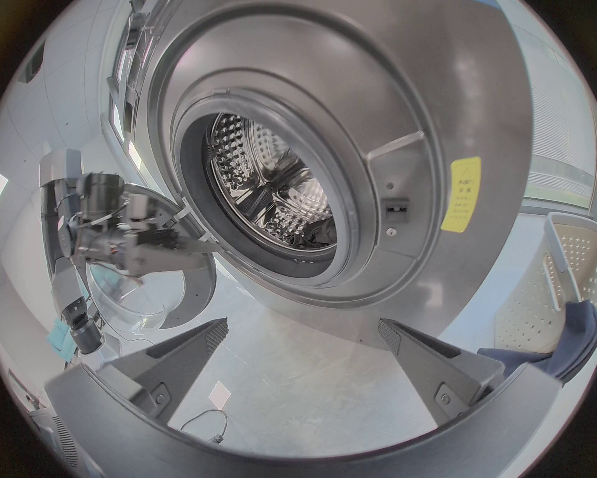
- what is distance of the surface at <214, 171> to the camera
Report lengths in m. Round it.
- 0.31 m
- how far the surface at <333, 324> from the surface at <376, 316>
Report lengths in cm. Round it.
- 16 cm
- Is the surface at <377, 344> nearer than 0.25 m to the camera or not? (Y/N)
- N
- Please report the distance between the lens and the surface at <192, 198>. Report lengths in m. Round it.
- 0.27 m
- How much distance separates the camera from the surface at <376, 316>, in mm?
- 239 mm
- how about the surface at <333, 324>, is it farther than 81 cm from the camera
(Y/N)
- N
